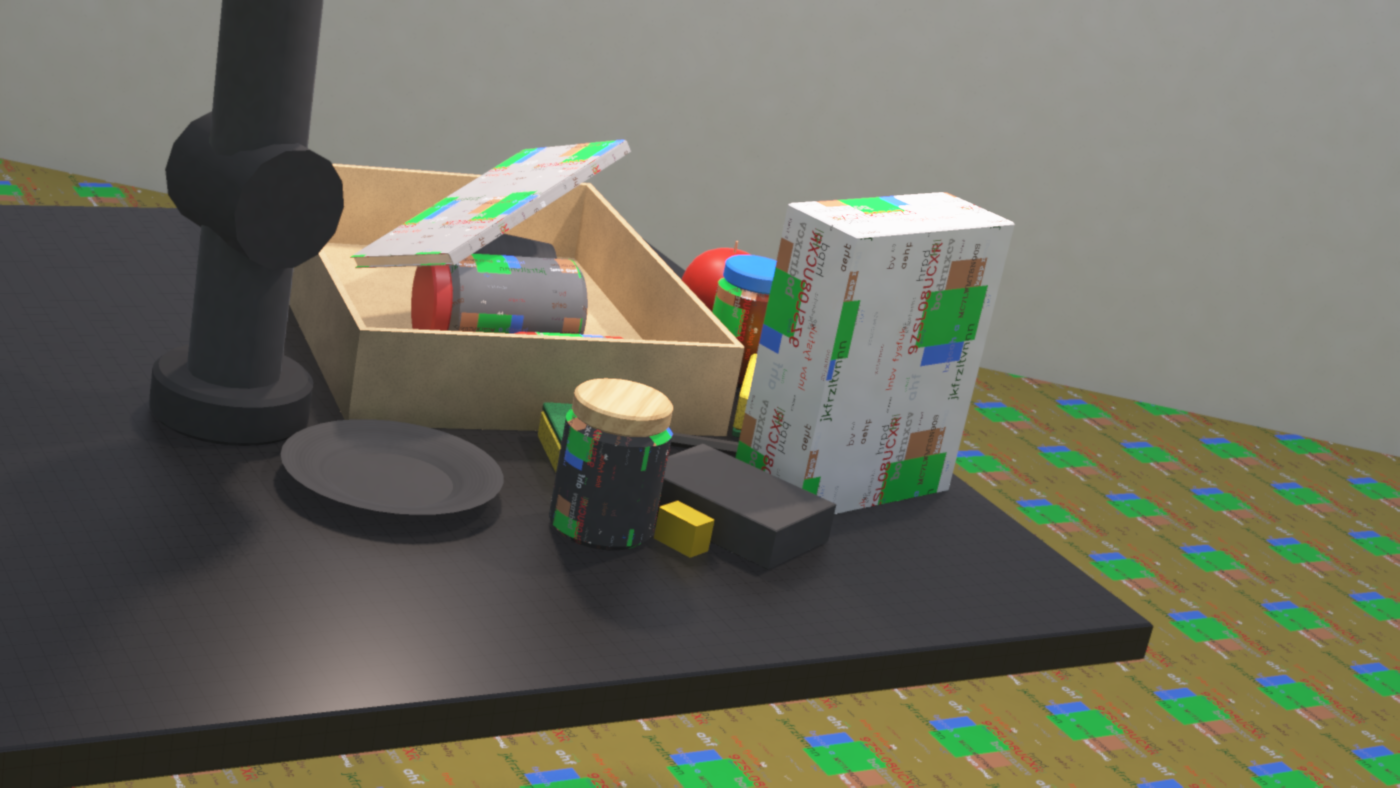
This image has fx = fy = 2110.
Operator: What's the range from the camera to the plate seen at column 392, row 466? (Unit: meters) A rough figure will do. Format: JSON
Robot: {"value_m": 1.5}
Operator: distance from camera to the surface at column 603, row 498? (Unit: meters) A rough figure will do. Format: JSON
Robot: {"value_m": 1.4}
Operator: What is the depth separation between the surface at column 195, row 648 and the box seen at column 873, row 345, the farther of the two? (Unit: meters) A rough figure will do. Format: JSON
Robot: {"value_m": 0.3}
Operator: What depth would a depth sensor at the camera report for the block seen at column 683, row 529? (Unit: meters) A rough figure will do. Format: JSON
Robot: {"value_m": 1.4}
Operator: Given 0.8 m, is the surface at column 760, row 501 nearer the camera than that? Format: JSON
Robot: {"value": false}
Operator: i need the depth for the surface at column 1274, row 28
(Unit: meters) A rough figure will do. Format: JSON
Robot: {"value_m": 3.8}
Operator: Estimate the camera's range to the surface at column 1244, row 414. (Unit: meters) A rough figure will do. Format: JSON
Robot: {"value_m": 4.1}
